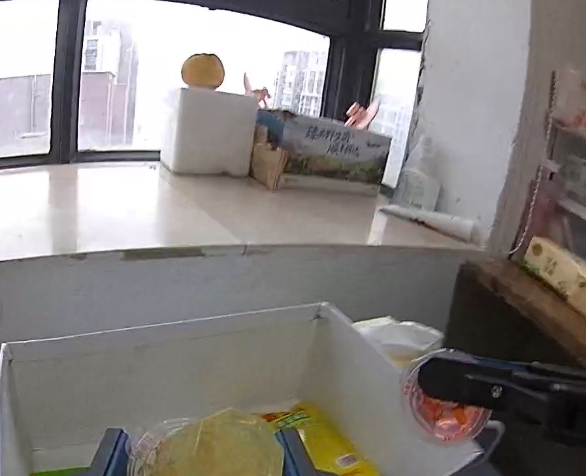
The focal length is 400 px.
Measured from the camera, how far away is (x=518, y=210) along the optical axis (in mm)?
765

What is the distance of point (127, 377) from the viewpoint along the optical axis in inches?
11.06

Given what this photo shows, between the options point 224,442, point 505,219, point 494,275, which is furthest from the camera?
point 505,219

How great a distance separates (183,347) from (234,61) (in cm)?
84.7

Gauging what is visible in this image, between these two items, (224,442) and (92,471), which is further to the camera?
(224,442)

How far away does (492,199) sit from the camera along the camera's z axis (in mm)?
745

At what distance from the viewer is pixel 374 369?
0.320 metres

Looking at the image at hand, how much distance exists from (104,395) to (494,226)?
75.1cm

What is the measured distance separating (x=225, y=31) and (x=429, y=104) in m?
0.506

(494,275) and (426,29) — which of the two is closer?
(494,275)

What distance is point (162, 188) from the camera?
2.122ft

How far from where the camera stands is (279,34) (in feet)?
3.230

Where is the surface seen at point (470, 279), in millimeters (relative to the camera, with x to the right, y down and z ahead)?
(355, 62, 742)

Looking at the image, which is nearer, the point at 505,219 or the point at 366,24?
the point at 505,219

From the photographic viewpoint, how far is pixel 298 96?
108.1cm

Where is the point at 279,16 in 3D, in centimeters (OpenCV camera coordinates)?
(-0.2, -57.6, 92.8)

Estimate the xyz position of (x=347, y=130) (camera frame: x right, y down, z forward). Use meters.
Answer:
(0.123, -0.236, 0.850)

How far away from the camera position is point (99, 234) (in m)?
0.412

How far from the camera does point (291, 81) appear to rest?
3.448 feet

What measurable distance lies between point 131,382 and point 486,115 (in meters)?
0.803

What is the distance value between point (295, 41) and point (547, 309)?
0.865 meters

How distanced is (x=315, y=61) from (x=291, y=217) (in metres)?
0.659

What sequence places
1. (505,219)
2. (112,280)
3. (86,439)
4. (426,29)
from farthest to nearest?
(426,29)
(505,219)
(112,280)
(86,439)
